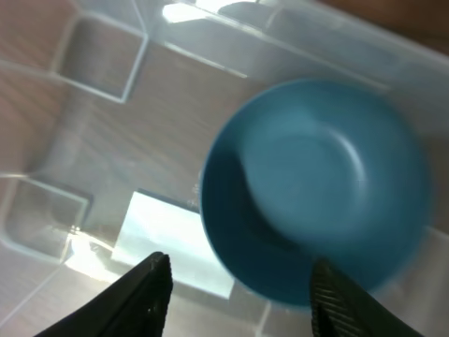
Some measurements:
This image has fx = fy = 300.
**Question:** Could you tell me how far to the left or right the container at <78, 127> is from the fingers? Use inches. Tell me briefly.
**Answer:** About 6 inches to the left.

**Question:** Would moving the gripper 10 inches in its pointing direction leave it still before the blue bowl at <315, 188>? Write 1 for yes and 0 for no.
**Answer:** 0

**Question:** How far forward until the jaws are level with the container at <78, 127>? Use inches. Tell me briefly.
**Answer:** Something like 8 inches.

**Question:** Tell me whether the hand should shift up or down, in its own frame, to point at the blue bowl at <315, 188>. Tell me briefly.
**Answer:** You'd move down.

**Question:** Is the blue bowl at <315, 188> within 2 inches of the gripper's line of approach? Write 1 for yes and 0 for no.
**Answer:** 0

